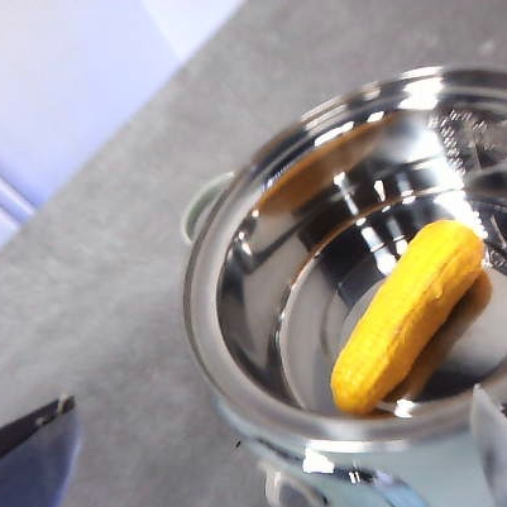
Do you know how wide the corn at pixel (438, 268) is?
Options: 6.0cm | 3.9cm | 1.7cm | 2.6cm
3.9cm
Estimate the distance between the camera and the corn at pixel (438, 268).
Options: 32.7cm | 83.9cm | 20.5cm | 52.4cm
32.7cm
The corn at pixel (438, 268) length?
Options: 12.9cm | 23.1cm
12.9cm
